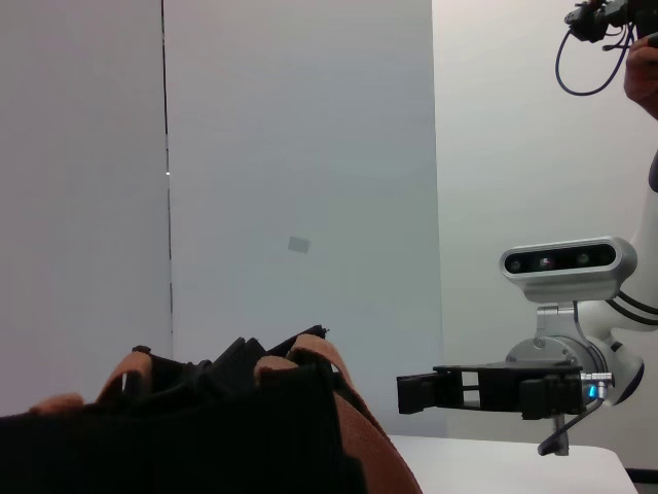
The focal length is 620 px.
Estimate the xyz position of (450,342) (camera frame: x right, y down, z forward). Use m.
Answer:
(0.354, 0.254, 1.724)

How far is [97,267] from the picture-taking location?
0.739 m

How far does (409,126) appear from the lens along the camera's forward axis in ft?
2.744

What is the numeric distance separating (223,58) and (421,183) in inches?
12.95

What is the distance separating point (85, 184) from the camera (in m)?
0.726

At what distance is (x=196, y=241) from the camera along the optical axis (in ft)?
2.892

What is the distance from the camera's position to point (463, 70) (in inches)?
67.33

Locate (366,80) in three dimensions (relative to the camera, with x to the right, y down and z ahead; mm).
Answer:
(60, -228, 847)

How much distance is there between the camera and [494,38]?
1696 mm

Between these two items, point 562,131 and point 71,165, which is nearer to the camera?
point 71,165

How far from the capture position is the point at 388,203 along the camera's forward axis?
0.838 meters

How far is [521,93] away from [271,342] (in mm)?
1160

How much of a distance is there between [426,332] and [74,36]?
1.826 ft

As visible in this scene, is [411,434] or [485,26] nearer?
[411,434]

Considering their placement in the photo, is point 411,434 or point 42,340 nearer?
point 42,340

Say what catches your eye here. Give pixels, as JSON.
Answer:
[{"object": "bag", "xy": [207, 444]}]

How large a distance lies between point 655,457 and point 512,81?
1.136 metres

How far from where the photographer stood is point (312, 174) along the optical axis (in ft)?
2.809
